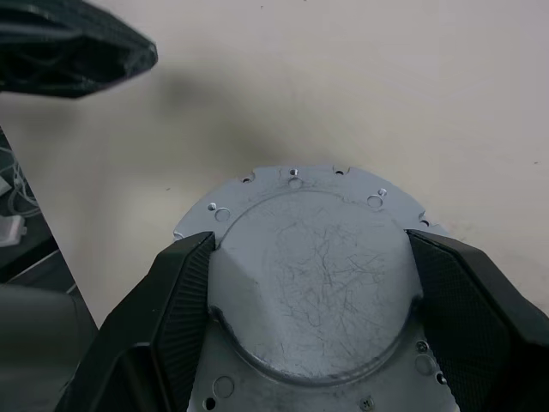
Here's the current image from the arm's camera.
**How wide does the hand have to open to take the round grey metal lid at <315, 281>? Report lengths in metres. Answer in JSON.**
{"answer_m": 0.069}

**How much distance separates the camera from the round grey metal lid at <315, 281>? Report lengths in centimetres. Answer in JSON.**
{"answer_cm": 8.8}

